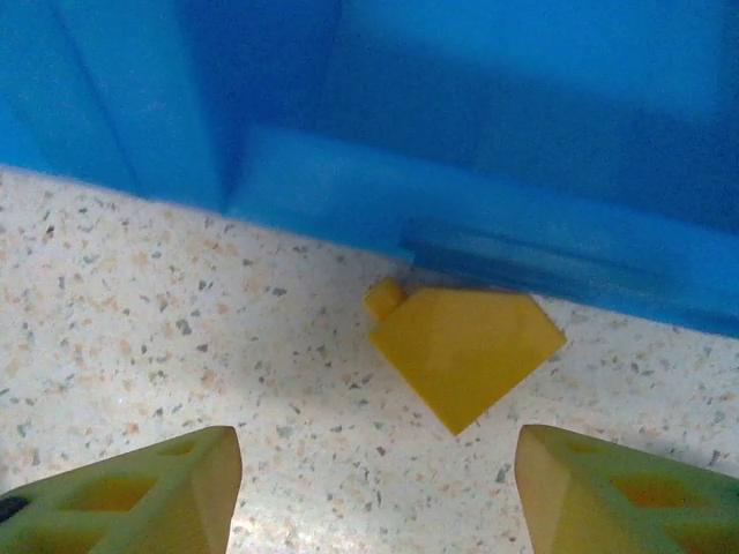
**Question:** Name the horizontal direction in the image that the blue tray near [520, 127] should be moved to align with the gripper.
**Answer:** Left

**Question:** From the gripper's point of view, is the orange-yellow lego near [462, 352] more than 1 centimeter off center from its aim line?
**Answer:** Yes

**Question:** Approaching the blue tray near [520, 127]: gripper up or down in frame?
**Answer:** Up

